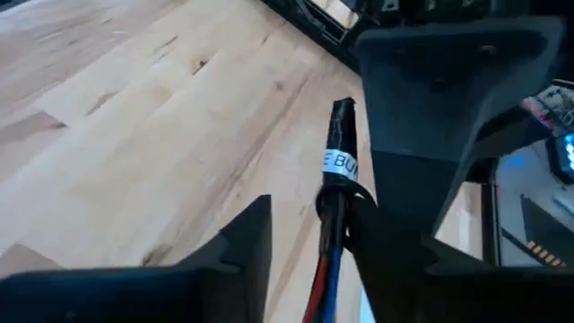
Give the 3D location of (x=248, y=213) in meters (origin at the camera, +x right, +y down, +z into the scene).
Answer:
(-0.011, 0.016, 0.086)

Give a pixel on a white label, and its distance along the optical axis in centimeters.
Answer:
[339, 165], 11.1 centimeters

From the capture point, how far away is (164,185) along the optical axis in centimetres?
29.8

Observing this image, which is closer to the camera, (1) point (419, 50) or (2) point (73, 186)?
(1) point (419, 50)

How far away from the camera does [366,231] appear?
87 mm

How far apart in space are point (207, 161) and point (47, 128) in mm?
153

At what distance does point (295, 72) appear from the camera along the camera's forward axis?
0.46 metres

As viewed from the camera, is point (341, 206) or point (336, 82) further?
point (336, 82)

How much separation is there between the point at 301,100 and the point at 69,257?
33.6 cm

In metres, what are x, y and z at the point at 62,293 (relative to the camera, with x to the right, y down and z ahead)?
(-0.027, 0.016, 0.035)

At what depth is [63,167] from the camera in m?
0.27

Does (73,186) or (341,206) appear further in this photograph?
(73,186)

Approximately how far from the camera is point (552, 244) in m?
2.04

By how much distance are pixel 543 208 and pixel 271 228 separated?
290.1 cm

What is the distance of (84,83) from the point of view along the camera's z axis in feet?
1.01

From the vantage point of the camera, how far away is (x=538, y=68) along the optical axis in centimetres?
8.3

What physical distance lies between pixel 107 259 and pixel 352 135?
244 millimetres

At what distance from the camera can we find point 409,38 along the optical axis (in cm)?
9.8
